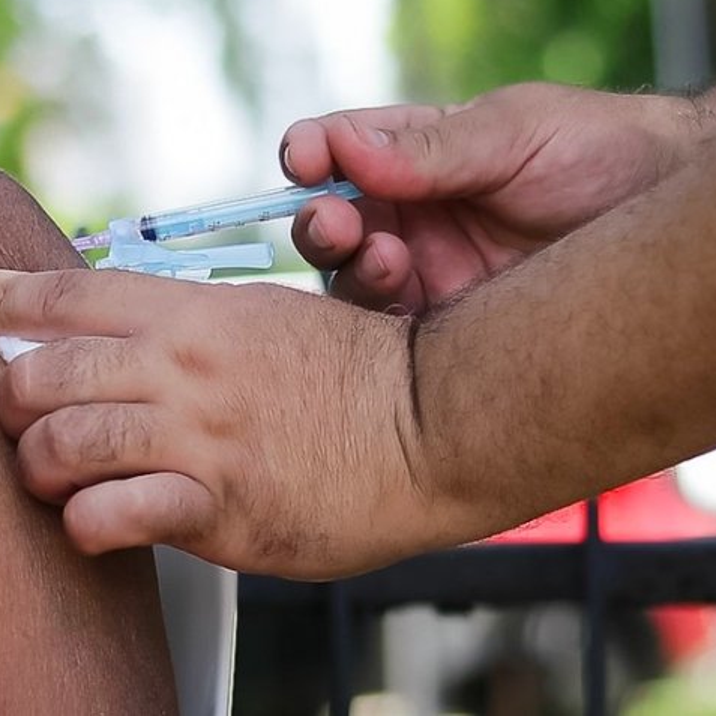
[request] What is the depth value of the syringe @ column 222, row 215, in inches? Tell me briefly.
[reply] The syringe @ column 222, row 215 sits 33.5 in from the camera.
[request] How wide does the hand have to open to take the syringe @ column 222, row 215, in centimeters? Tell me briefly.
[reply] The real width of the syringe @ column 222, row 215 is roughly 1.0 cm.
